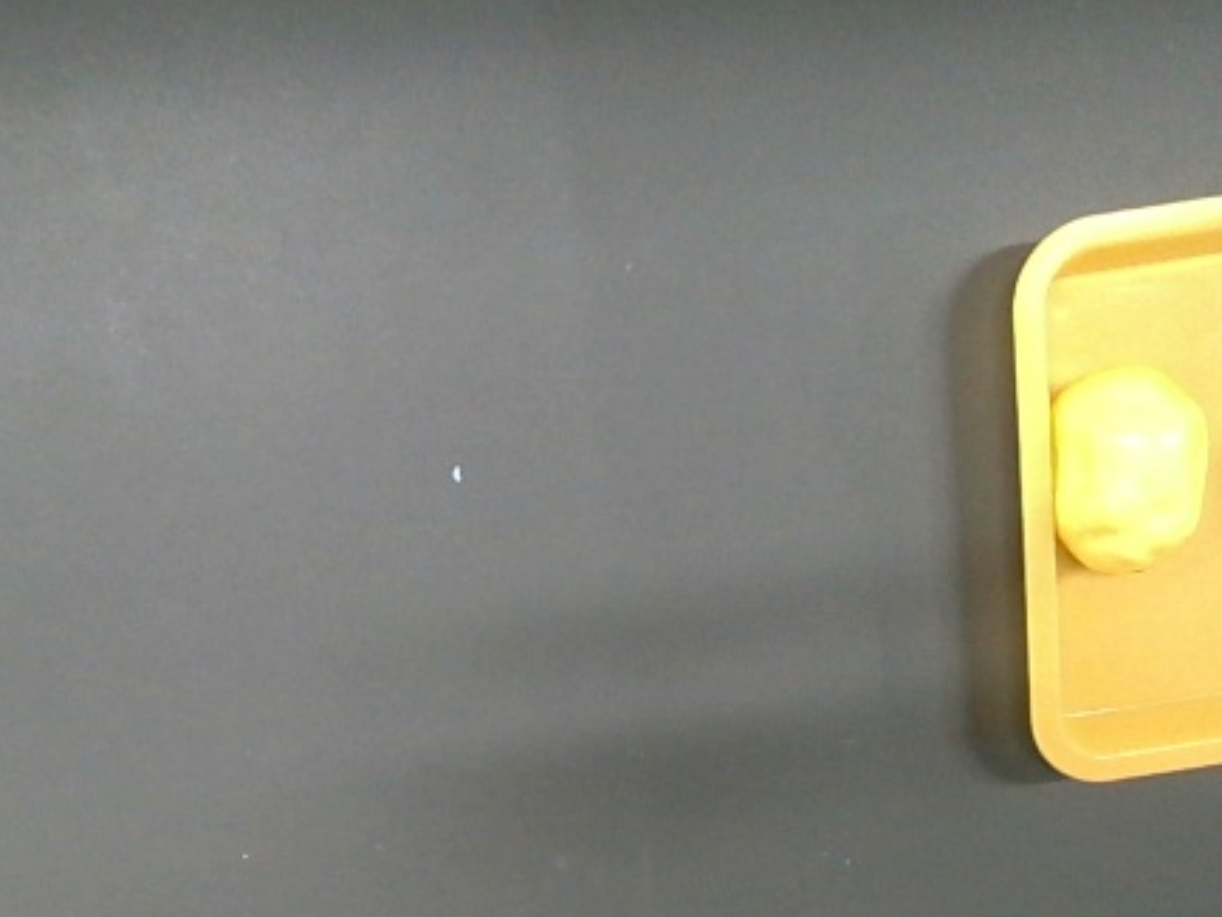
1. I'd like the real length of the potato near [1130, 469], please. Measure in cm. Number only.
9.0
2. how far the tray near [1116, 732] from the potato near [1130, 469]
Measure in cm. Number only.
13.7
